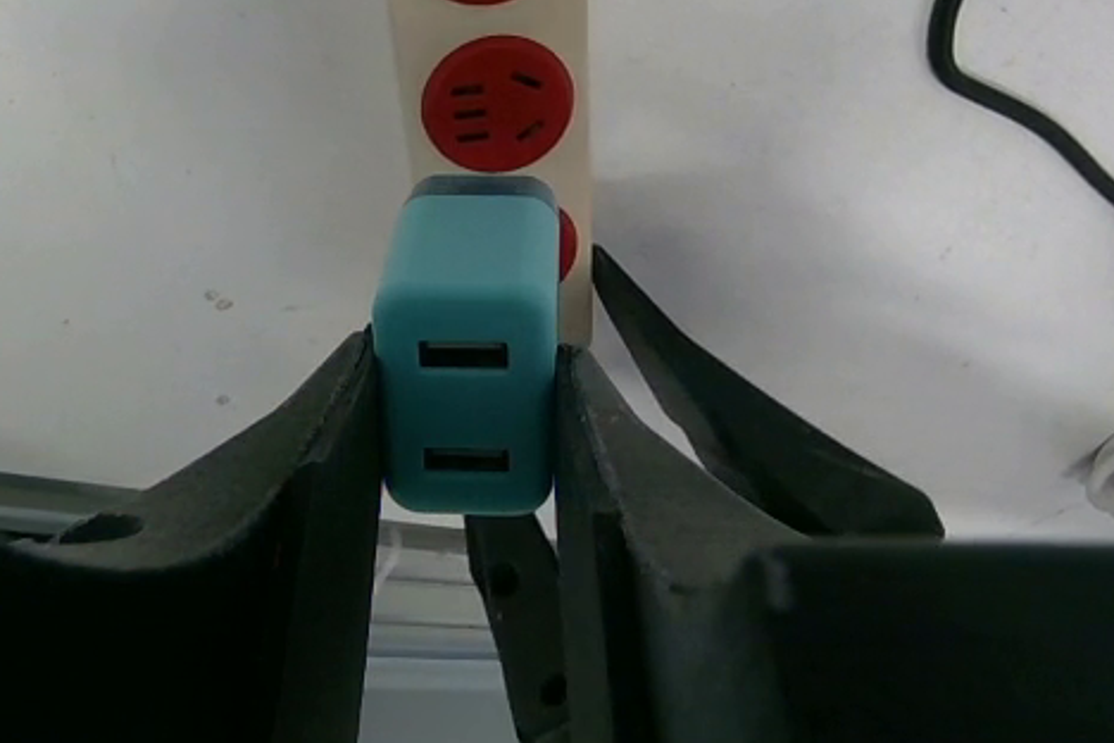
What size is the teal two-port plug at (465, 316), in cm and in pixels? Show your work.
True span ≈ 5.5 cm
Endpoints: (465, 177), (465, 513)
Apparent span = 513 − 177 = 336 px
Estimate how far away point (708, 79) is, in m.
0.276
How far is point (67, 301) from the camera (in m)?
0.260
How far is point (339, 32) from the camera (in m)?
0.236
